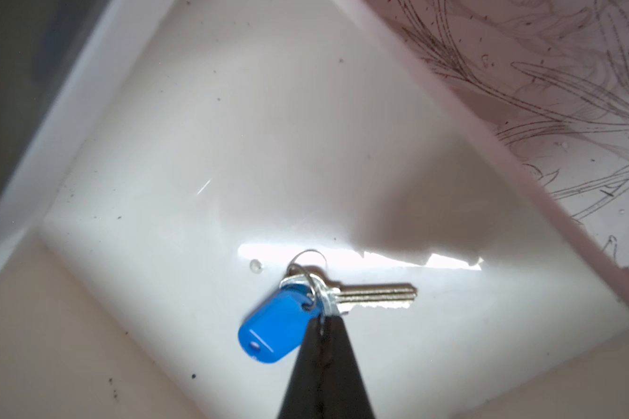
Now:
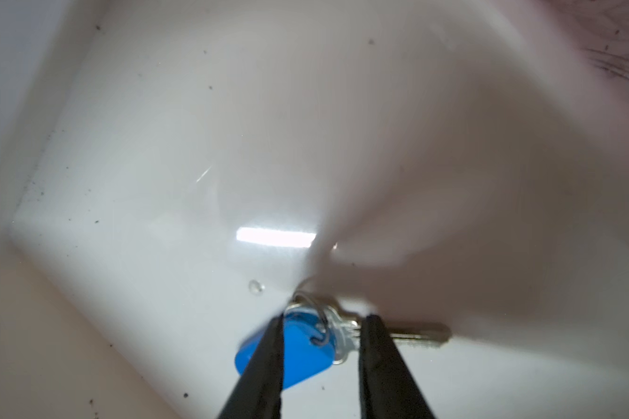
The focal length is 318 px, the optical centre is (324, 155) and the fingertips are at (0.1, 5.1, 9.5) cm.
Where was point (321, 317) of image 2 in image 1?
[311, 287]
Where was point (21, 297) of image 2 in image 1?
[49, 289]
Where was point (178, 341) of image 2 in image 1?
[188, 323]
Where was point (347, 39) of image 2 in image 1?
[324, 60]
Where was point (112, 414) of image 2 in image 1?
[128, 394]
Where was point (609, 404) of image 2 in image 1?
[544, 343]
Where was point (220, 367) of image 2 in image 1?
[225, 344]
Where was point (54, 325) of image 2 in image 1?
[77, 314]
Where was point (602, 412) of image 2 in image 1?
[539, 351]
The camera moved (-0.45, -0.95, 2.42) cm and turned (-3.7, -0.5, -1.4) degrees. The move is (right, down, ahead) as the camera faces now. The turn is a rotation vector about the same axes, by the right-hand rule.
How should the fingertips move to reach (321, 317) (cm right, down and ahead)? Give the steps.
Same point in image 1: (311, 287)
Lens distortion: small
Without the rotation = (311, 287) rotated by (3.7, 0.5, 1.4) degrees = (311, 263)
Disparity in y = 263 - 317 = -54 px
Pixels from centre = 263 - 155 = 108 px
Depth = (focal length * move down - pixels from centre * move ahead) / disparity = (318 * (-0.95) - 108 * 2.42) / (-54) = (-302.1 - 261.36) / (-54) = -563.46 / (-54) = 10.4 cm
Right of the camera ~ -0.1 cm
Down from the camera ~ 5.0 cm
From the fingertips = (right, down, depth) - fingertips = (-0.1, 5.0, 10.4) - (0.1, 5.1, 9.5) = (-0.2, -0.1, 0.9) cm
Between the fingers? maybe
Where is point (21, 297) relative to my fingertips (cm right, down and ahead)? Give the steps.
Same point in image 1: (49, 289)
Lens distortion: small
Without the rotation = (49, 289) rotated by (3.7, 0.5, 1.4) degrees = (57, 258)
Disparity in y = 258 - 297 = -39 px
Pixels from centre = 258 - 155 = 103 px
Depth = (focal length * move down - pixels from centre * move ahead) / disparity = (318 * (-0.95) - 103 * 2.42) / (-39) = (-302.1 - 249.26) / (-39) = -551.36 / (-39) = 14.1 cm
Right of the camera ~ -13.5 cm
Down from the camera ~ 5.9 cm
From the fingertips = (right, down, depth) - fingertips = (-13.5, 5.9, 14.1) - (0.1, 5.1, 9.5) = (-13.6, 0.8, 4.6) cm
Between the fingers? no
